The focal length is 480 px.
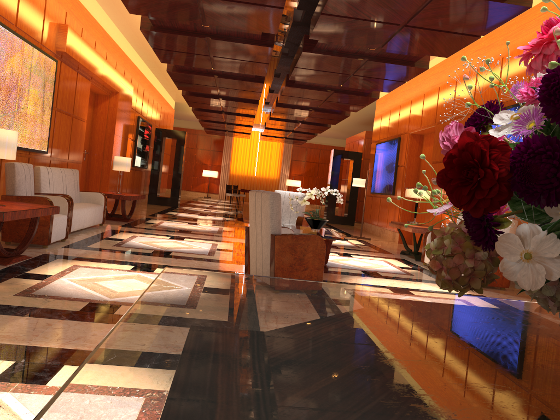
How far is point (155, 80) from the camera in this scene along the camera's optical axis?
52.2 feet

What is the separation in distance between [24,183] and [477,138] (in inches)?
243

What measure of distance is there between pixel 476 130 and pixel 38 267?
4685 mm

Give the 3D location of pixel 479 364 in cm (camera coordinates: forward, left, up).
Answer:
(84, -35, -30)

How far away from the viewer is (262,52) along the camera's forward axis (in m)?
8.29

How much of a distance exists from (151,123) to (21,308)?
43.0 feet

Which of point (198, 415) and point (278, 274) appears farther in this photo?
point (278, 274)

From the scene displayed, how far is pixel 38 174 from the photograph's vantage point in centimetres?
674

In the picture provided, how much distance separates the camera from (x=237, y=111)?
613 inches

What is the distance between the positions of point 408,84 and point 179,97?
34.2 feet

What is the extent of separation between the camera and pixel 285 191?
320 inches

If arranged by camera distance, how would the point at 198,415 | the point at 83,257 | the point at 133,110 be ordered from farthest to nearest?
1. the point at 133,110
2. the point at 83,257
3. the point at 198,415

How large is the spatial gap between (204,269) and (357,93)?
22.5 ft

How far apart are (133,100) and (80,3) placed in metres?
4.71

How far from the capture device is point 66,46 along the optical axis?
7534mm

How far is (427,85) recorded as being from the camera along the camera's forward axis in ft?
35.2

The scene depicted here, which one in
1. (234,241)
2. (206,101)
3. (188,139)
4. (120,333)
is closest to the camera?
(120,333)

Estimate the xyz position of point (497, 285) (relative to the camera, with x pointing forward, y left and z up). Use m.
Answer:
(6.28, -2.82, -1.23)

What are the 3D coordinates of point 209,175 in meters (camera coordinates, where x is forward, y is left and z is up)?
(26.27, 3.84, 0.83)

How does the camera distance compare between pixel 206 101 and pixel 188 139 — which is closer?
pixel 206 101

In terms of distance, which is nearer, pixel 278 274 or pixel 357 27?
pixel 278 274

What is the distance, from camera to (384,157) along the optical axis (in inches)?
515

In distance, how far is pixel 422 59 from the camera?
26.8 feet
